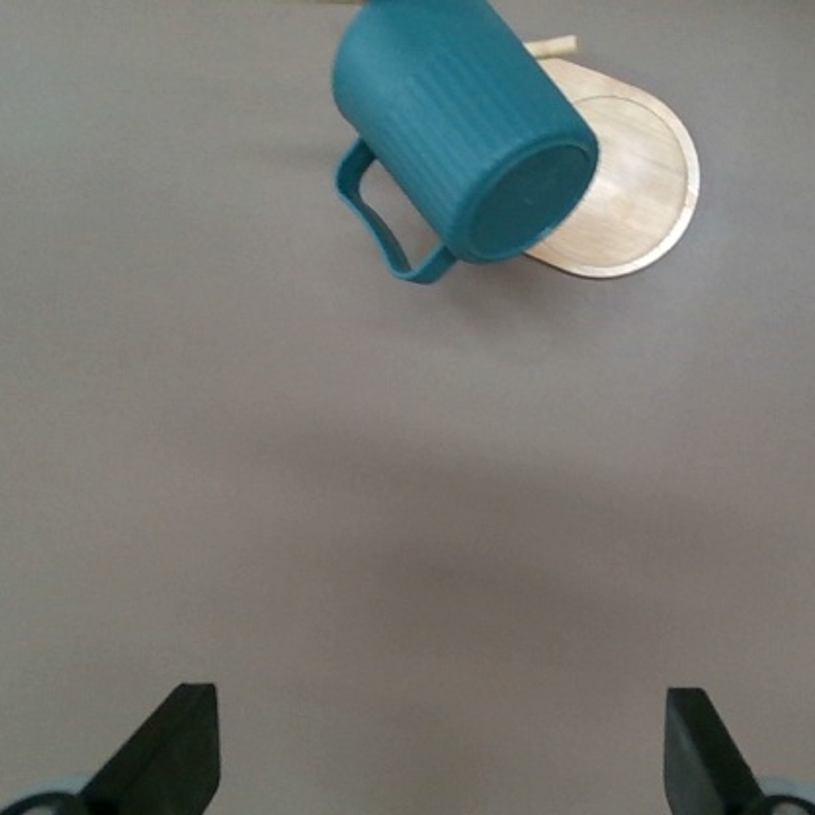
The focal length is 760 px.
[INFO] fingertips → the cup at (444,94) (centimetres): 23.1
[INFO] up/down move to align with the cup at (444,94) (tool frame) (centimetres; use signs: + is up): 17.6
